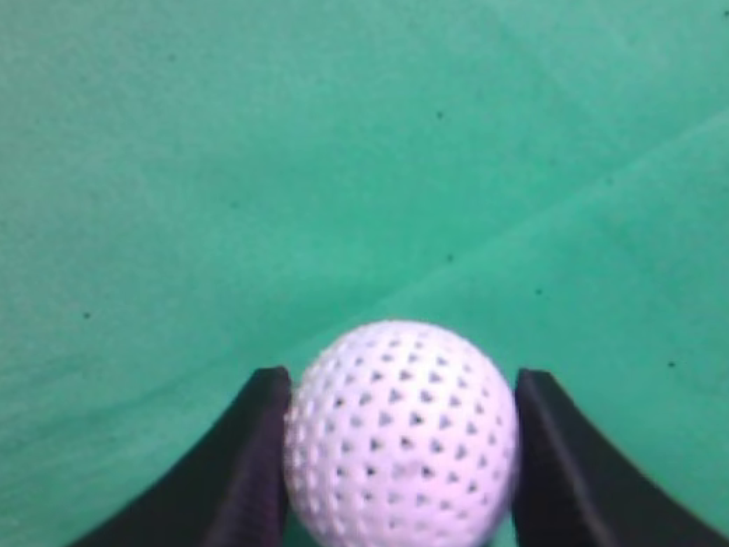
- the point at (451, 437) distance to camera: 10 cm
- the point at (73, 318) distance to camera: 13 cm
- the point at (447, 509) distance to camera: 10 cm
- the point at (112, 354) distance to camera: 13 cm
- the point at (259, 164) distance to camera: 13 cm
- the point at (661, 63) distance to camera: 14 cm
